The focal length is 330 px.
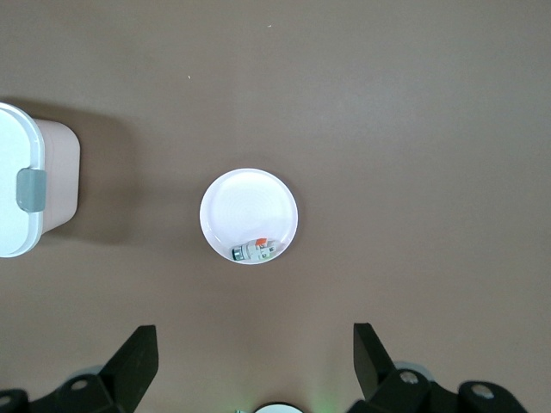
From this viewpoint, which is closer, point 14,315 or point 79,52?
point 79,52

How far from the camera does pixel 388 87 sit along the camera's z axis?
0.581 meters

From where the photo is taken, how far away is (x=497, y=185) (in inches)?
23.69

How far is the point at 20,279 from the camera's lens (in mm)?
698

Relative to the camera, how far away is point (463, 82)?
1.875ft

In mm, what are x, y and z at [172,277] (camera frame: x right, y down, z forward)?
(-213, 142, 675)

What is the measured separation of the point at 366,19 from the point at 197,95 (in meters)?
0.321

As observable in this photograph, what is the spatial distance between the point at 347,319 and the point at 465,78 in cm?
49.5

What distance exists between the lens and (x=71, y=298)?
699mm

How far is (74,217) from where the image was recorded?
26.13 inches

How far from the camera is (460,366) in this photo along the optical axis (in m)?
0.675

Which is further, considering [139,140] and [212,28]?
[139,140]

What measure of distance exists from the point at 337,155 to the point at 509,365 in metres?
0.553

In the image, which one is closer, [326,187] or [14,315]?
[326,187]

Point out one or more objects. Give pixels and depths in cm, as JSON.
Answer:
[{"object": "component", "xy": [257, 250], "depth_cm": 62.4}, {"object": "box", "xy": [17, 190], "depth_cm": 49.3}]

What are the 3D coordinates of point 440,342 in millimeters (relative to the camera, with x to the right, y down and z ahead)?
(329, 271, 667)

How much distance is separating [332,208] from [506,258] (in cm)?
34.4

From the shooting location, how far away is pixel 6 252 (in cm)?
51.5
